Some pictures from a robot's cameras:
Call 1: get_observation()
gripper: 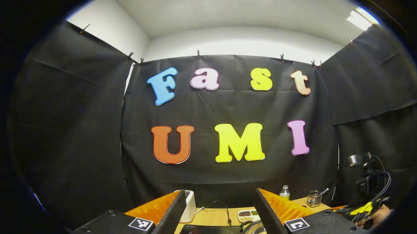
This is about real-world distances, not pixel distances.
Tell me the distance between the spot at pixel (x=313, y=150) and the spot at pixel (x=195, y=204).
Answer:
41 in or so.
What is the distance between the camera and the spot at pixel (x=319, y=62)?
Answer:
That's 46 in.
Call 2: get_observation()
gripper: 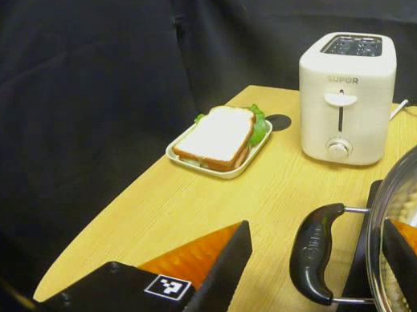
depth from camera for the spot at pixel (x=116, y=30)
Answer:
Estimated at 23 in.
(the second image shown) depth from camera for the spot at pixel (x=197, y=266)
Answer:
That's 4 in.
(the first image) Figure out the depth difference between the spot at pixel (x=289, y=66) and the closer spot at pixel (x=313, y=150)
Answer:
About 13 in further away.
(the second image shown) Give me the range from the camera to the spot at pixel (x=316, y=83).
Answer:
Looks like 10 in.
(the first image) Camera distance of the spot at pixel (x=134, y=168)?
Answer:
I'd estimate 35 in.
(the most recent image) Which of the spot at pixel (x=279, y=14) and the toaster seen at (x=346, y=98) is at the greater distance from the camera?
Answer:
It's the spot at pixel (x=279, y=14).
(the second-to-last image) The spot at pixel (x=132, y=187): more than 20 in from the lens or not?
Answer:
yes
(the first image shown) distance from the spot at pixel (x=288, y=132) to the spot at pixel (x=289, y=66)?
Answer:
Around 32 in, point to point.
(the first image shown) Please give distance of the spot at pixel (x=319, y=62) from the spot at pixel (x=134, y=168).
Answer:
I get 91 in.
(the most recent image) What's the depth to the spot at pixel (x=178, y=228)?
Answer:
Approximately 12 in.
